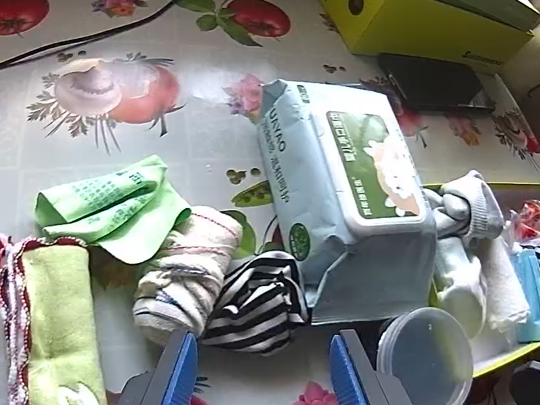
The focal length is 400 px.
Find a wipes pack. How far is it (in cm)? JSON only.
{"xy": [348, 193], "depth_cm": 23.3}
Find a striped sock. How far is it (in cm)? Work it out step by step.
Pixel: (256, 301)
Opposite edges: (245, 352), (286, 251)
Span in the image = √((286 − 245)² + (352 − 251)²) = 109 px
Actual span ≈ 6.8 cm
Depth = focal length × actual span / span in the image = 400 × 6.8 / 109 = 25.0 cm
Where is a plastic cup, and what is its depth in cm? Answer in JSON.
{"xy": [427, 363], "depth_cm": 22.2}
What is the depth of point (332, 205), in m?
0.23
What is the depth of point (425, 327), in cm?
22.5
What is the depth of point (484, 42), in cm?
40.8
